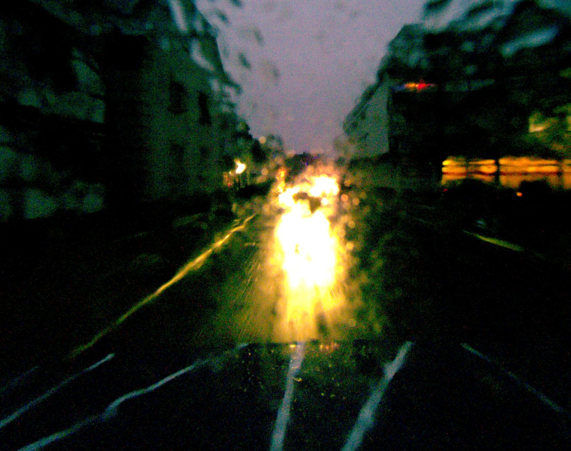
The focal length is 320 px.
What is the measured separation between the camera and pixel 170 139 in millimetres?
11743

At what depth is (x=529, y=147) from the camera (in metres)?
20.1

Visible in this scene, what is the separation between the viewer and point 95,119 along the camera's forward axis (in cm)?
840

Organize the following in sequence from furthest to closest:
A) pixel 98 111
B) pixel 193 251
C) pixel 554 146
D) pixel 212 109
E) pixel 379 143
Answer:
pixel 379 143 → pixel 554 146 → pixel 212 109 → pixel 98 111 → pixel 193 251

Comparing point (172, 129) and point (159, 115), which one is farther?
point (172, 129)

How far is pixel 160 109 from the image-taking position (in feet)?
36.1

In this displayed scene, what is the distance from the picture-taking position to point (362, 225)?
11.6m

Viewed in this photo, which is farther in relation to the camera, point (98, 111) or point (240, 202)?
point (240, 202)

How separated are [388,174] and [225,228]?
1997 cm

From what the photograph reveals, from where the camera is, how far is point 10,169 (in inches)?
256

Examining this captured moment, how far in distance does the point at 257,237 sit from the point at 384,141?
19.0 meters

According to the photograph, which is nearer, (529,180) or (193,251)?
(193,251)

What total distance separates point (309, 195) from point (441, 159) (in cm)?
1210

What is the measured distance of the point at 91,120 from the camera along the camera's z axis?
27.3ft

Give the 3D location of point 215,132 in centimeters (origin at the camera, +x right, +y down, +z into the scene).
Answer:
(-359, -479, 1624)

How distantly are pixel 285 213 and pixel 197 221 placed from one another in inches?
202

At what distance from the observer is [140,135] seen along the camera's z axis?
1011 cm

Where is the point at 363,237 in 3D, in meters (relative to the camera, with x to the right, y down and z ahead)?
(2.25, 0.33, 9.08)

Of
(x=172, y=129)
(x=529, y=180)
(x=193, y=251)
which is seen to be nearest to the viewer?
(x=193, y=251)

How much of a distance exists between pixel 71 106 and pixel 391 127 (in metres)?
21.4

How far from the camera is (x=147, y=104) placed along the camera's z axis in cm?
1026

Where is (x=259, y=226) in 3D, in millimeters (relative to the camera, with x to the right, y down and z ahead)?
(-961, 6, 12197)

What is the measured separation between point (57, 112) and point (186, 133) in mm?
5887
